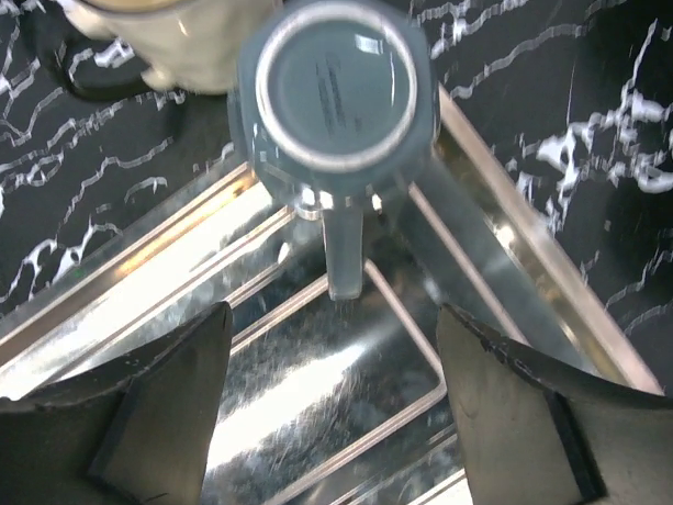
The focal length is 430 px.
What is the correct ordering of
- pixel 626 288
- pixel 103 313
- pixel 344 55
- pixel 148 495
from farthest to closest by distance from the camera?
pixel 103 313, pixel 626 288, pixel 344 55, pixel 148 495

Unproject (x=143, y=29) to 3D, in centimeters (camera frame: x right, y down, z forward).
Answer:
(-7.8, -9.1, 17.3)

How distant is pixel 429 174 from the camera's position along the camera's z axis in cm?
23.8

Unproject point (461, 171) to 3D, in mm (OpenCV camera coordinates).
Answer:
(69, -44, 236)

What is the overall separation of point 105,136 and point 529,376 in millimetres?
263

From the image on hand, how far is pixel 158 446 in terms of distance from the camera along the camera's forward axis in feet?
0.289

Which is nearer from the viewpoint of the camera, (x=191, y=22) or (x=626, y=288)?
(x=191, y=22)

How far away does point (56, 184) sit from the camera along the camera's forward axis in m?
0.256

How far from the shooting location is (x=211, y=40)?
0.191 meters

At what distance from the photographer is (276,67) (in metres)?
0.124

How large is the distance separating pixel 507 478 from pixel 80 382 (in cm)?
8.6

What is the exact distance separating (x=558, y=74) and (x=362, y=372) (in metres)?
0.198

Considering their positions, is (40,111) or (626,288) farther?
(40,111)

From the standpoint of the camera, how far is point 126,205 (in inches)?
9.94

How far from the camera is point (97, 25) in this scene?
179mm

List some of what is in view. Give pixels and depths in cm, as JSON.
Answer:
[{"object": "grey-blue mug", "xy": [334, 92], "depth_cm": 12.6}]

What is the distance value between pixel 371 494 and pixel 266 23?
23.1 cm

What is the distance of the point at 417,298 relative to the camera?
0.236 meters
